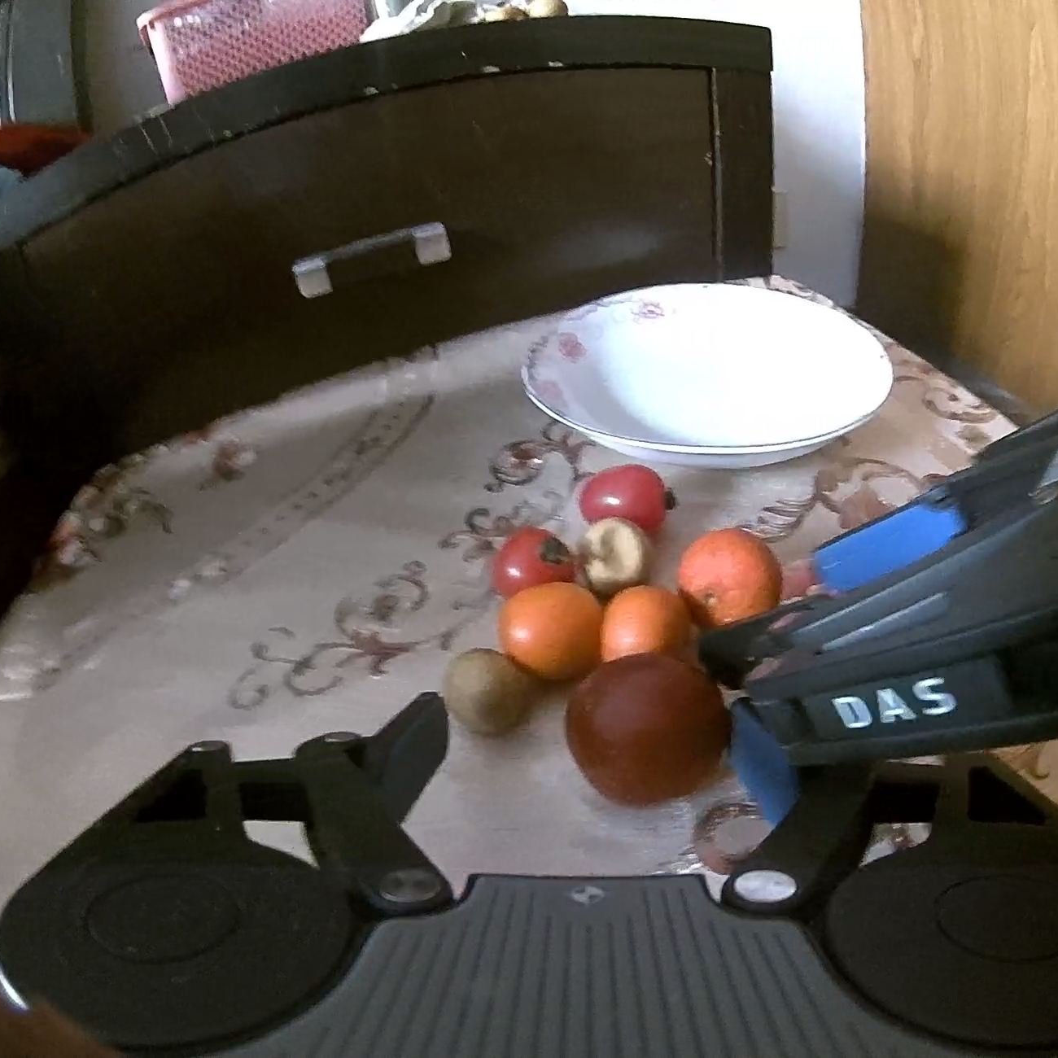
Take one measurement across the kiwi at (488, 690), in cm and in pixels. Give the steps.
True size ≈ 2.3 cm
Endpoints: (463, 725), (510, 660)
Size in the image = √((510 − 463)² + (725 − 660)²) = 80 px
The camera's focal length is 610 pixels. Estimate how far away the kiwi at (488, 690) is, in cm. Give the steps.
Depth = focal length × true size ÷ size in the image = 610 × 2.3 ÷ 80 = 17.5 cm
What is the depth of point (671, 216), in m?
0.33
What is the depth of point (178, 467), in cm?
29.9
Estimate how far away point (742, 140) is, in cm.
30.6
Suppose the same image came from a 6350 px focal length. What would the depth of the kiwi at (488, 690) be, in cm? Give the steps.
Depth = focal length × true size ÷ size in the image = 6350 × 2.3 ÷ 80 = 182.6 cm
